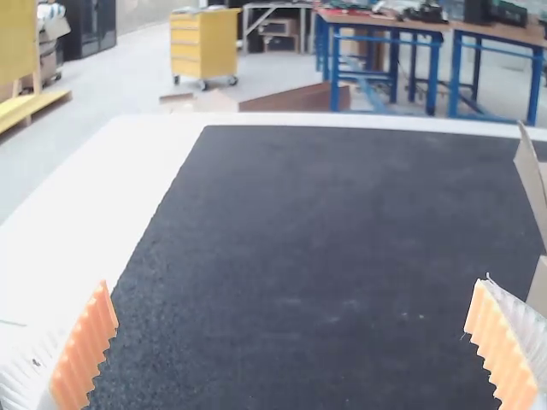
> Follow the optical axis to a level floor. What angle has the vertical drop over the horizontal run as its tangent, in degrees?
26°.
